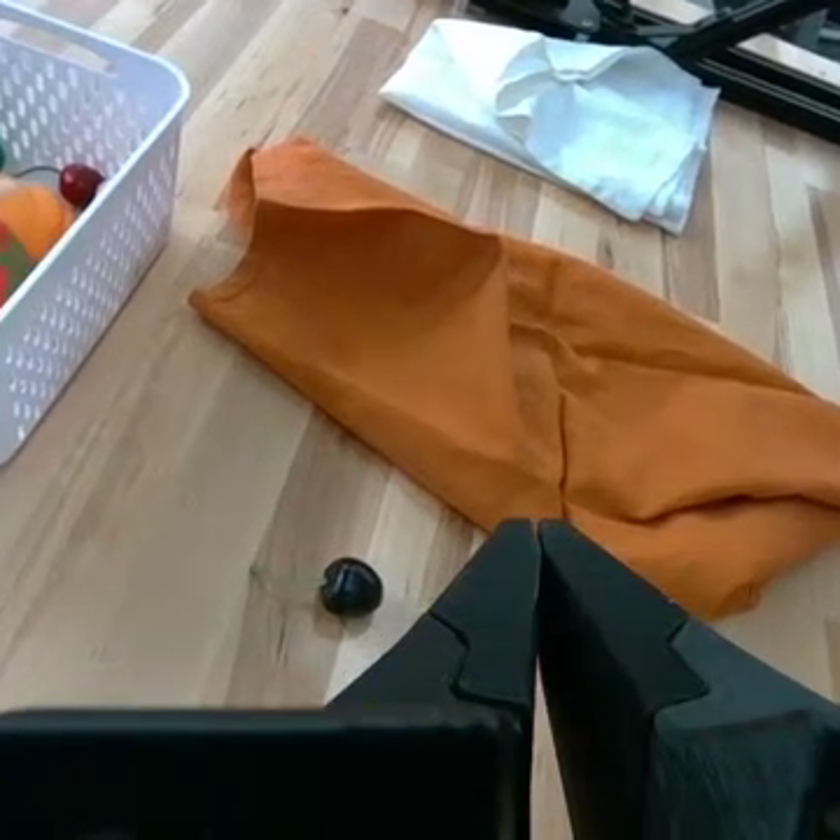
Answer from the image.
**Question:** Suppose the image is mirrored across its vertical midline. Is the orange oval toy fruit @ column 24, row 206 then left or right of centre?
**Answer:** right

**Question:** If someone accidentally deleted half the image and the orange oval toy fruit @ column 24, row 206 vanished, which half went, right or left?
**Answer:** left

